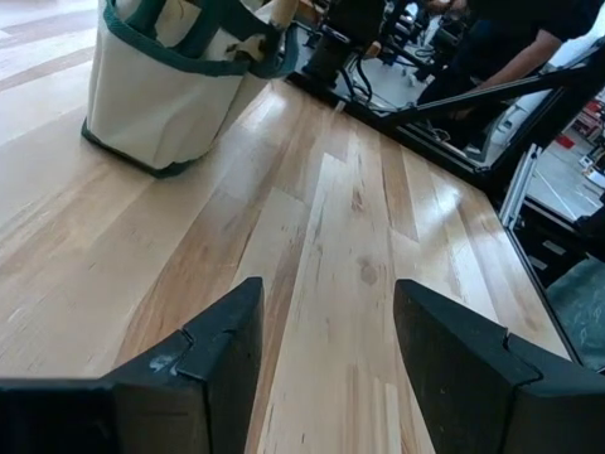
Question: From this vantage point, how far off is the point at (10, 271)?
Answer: That's 20.5 cm.

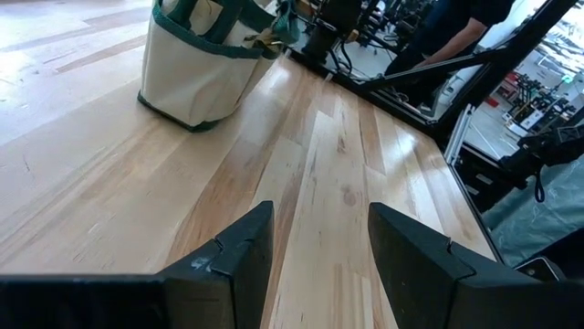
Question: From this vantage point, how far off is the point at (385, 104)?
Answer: That's 72.9 cm.

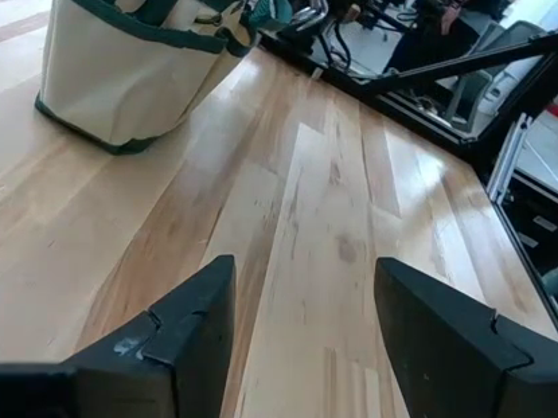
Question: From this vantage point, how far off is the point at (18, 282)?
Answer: That's 20.7 cm.

